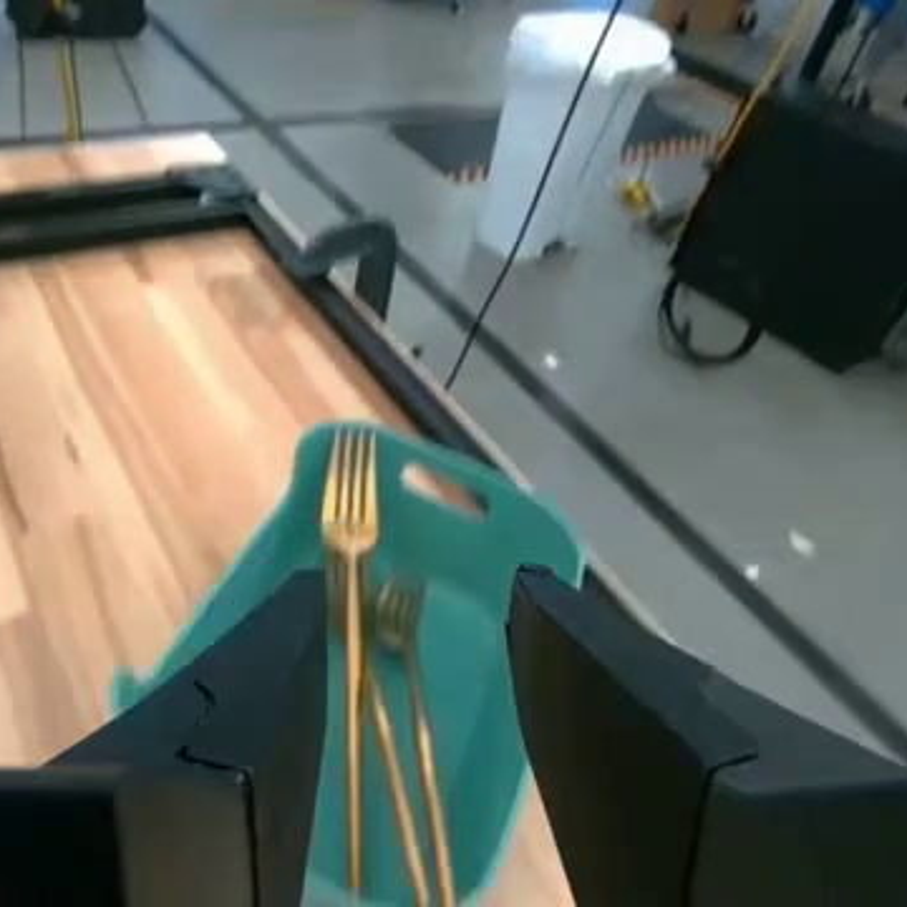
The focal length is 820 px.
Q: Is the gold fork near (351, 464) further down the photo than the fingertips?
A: No.
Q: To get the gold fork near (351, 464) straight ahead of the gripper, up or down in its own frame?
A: Down.
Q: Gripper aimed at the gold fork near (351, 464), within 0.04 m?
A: No.
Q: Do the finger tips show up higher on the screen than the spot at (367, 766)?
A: Yes.
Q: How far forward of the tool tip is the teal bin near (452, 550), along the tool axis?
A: Approximately 0.281 m.
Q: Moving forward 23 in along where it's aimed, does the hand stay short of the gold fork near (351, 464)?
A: No.
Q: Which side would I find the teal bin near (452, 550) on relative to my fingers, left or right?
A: Right.
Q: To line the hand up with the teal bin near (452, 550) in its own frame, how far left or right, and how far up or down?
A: 0.042 m to the right, then 0.136 m down.
